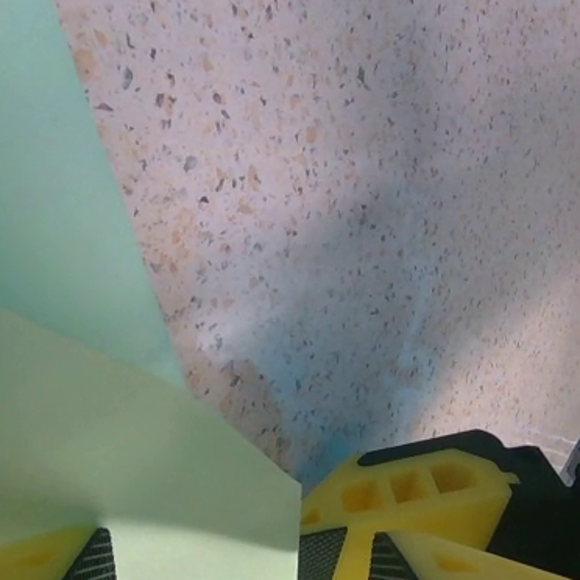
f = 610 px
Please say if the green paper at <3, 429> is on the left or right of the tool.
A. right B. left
B
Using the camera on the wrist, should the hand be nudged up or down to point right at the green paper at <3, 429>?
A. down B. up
B
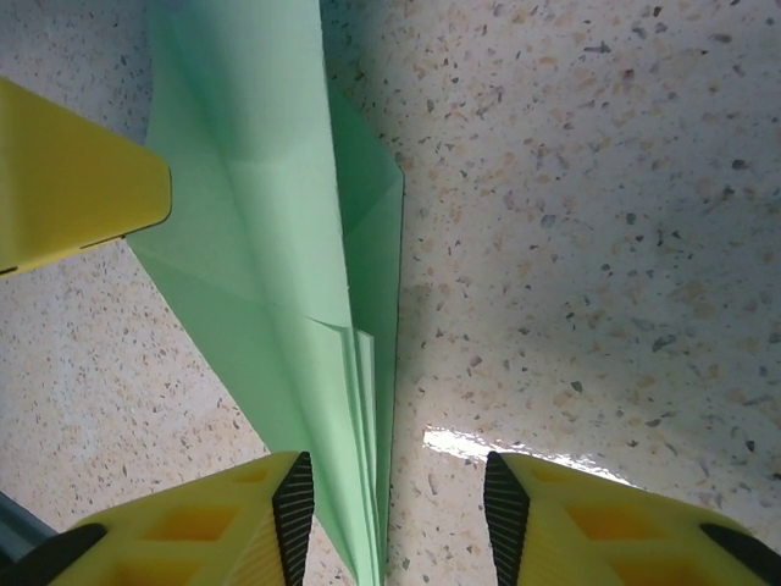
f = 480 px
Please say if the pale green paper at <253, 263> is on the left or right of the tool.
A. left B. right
A
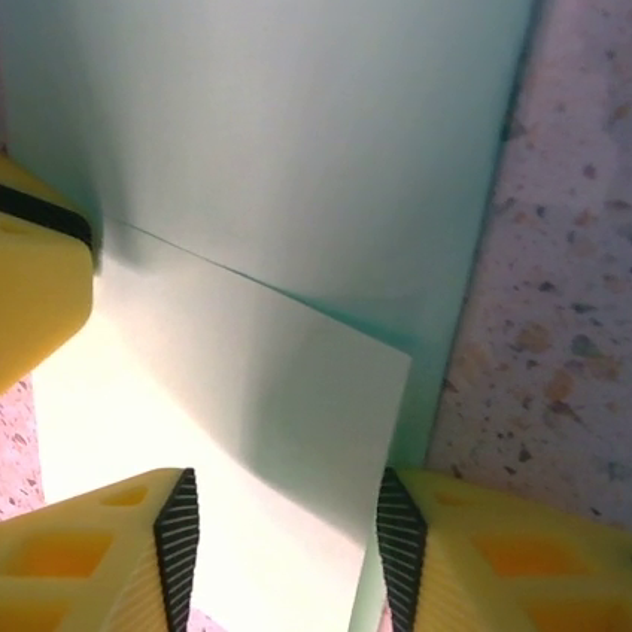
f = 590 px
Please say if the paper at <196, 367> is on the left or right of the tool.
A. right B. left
B
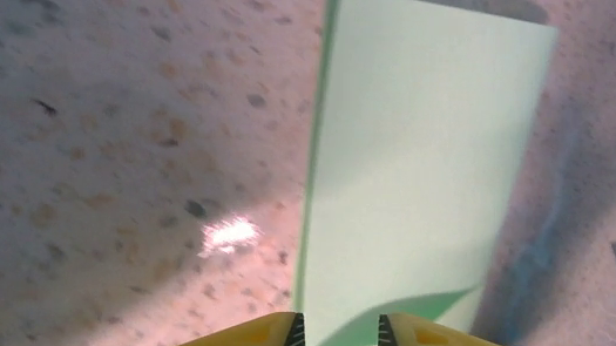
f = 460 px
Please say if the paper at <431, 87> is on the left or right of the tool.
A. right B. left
A
